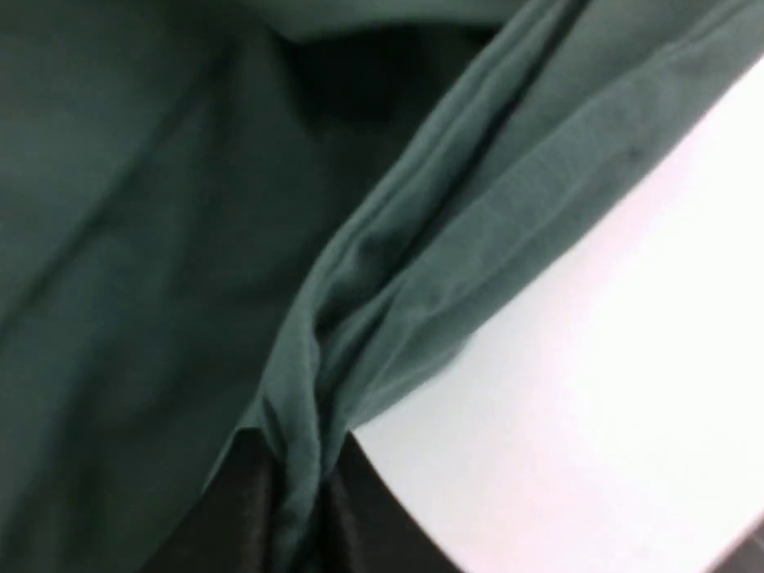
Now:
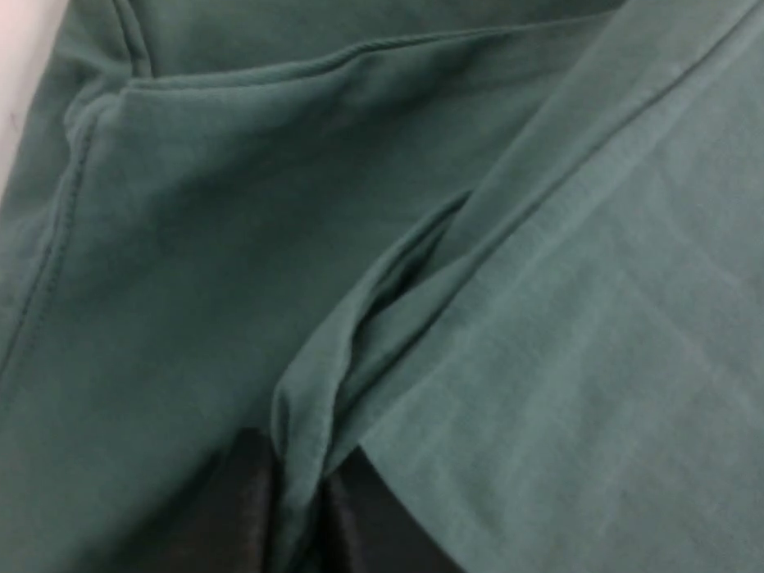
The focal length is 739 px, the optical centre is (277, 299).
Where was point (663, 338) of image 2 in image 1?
out of view
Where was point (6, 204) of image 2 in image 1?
out of view
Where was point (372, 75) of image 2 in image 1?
out of view
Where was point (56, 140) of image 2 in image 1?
out of view
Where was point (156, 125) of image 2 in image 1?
out of view
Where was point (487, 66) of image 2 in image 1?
out of view
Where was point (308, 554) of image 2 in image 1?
on the gripper
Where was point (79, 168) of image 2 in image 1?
out of view
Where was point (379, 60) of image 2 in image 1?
out of view
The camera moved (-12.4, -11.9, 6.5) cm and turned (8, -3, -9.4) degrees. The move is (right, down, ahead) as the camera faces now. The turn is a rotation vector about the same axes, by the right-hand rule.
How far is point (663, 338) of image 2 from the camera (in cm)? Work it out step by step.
In image 1: out of view, so can't triangulate
Depth ≈ 15.3 cm
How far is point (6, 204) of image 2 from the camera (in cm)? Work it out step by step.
In image 1: out of view, so can't triangulate
Depth ≈ 15.2 cm
